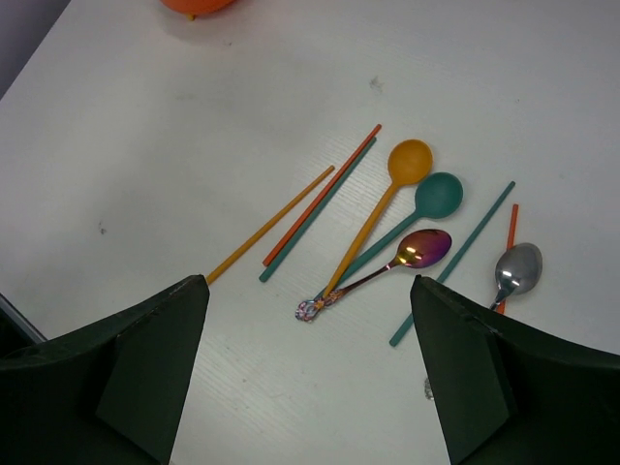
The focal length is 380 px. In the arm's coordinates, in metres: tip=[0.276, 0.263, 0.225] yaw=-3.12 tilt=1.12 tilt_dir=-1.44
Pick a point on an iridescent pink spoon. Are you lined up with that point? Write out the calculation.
Iridescent pink spoon: at (422, 247)
Where the gripper would land, going straight down: (364, 310)
Gap right in the picture ~ 0.056 m
Gap up in the picture ~ 0.056 m
Picture right, in the arm's axes = (cos(yaw), sin(yaw)) = (cos(-3.12), sin(-3.12)) = (-1.000, -0.022)
Picture up, in the arm's axes = (-sin(yaw), cos(yaw)) = (0.022, -1.000)
Move = gap right * picture right + gap up * picture up = 0.056 * (-1.000, -0.022) + 0.056 * (0.022, -1.000) = (-0.055, -0.057) m
Target = tip + move = (0.276, 0.263) + (-0.055, -0.057) = (0.221, 0.206) m
Length of the move = sqrt((-0.055)**2 + (-0.057)**2) = 0.079 m
Lined up (within 0.02 m)? 0.079 >= 0.02, so no
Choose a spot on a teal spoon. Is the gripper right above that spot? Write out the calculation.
Teal spoon: at (440, 191)
Where the gripper would land, going straight down: (364, 310)
Gap right in the picture ~ 0.075 m
Gap up in the picture ~ 0.106 m
Picture right, in the arm's axes = (cos(yaw), sin(yaw)) = (cos(-3.12), sin(-3.12)) = (-1.000, -0.022)
Picture up, in the arm's axes = (-sin(yaw), cos(yaw)) = (0.022, -1.000)
Move = gap right * picture right + gap up * picture up = 0.075 * (-1.000, -0.022) + 0.106 * (0.022, -1.000) = (-0.073, -0.108) m
Target = tip + move = (0.276, 0.263) + (-0.073, -0.108) = (0.203, 0.155) m
Length of the move = sqrt((-0.073)**2 + (-0.108)**2) = 0.130 m
Lined up (within 0.02 m)? 0.130 >= 0.02, so no
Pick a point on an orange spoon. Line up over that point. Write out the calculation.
Orange spoon: at (410, 162)
Where the gripper would land, going straight down: (364, 310)
Gap right in the picture ~ 0.051 m
Gap up in the picture ~ 0.138 m
Picture right, in the arm's axes = (cos(yaw), sin(yaw)) = (cos(-3.12), sin(-3.12)) = (-1.000, -0.022)
Picture up, in the arm's axes = (-sin(yaw), cos(yaw)) = (0.022, -1.000)
Move = gap right * picture right + gap up * picture up = 0.051 * (-1.000, -0.022) + 0.138 * (0.022, -1.000) = (-0.048, -0.139) m
Target = tip + move = (0.276, 0.263) + (-0.048, -0.139) = (0.228, 0.124) m
Length of the move = sqrt((-0.048)**2 + (-0.139)**2) = 0.147 m
Already lined up (within 0.02 m)? 0.147 >= 0.02, so no
